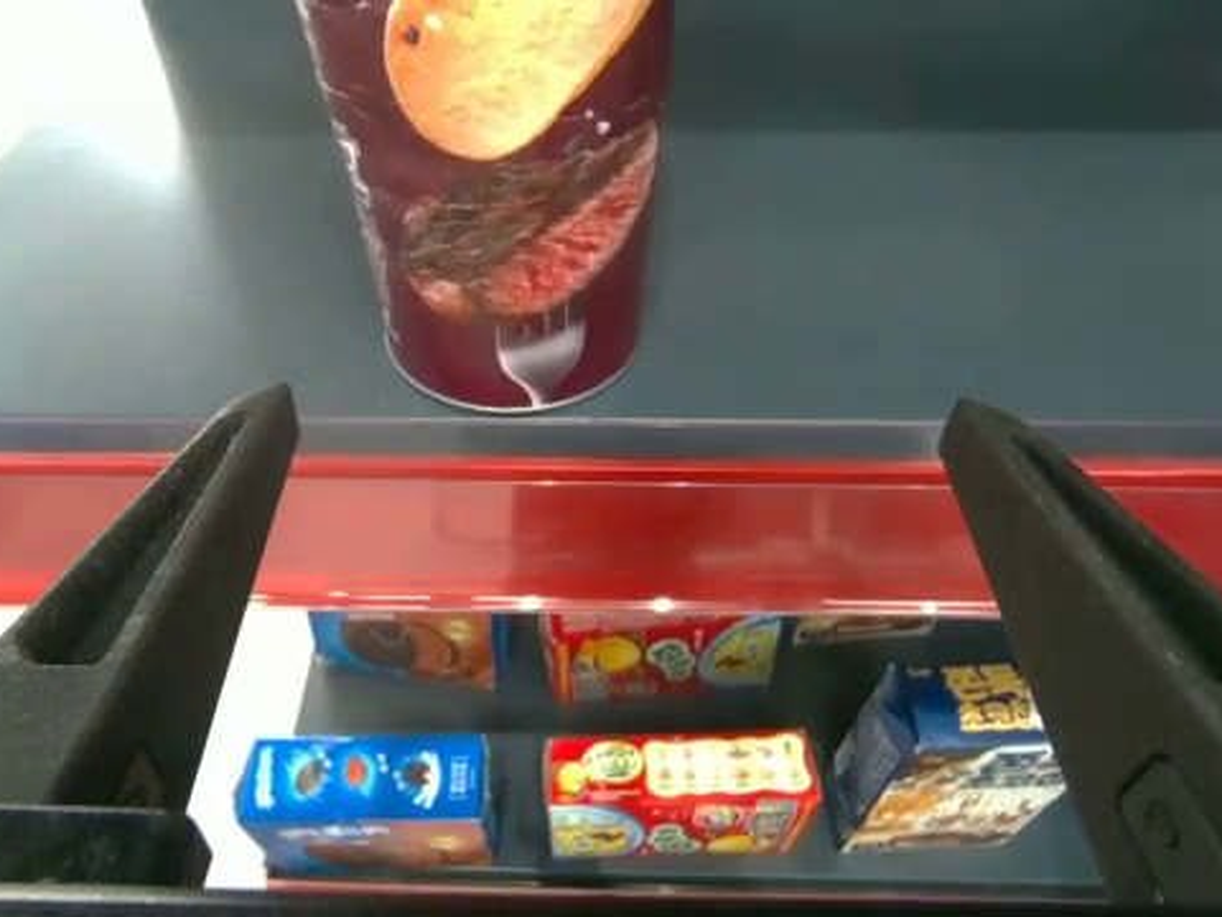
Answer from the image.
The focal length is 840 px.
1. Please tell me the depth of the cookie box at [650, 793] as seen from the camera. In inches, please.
16.0
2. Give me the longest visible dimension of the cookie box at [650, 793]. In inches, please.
5.3
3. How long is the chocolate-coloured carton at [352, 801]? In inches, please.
4.9
